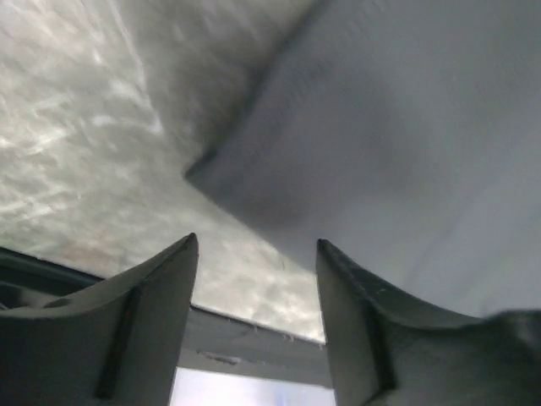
Operator: To center the gripper on the grey cloth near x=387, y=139, go left or right?
Robot: With the gripper as reference, the grey cloth sits to the right.
